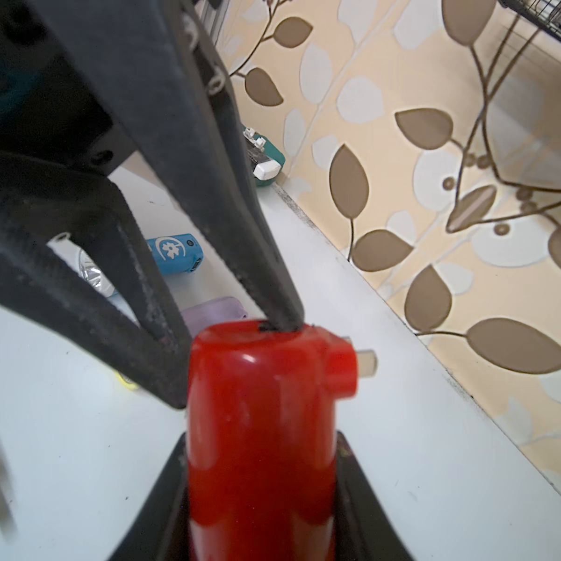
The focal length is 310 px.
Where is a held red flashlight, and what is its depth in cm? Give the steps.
Position in the image: (257, 436)
Edges: (187, 439), (336, 444)
Apparent span = √((336 - 187)² + (444 - 439)²) = 149 px
True span ≈ 3.4 cm
Depth = focal length · true span / apparent span = 310 · 3.4 / 149 = 7.1 cm
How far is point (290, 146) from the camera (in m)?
0.60
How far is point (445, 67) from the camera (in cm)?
42.1
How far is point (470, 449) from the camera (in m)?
0.39
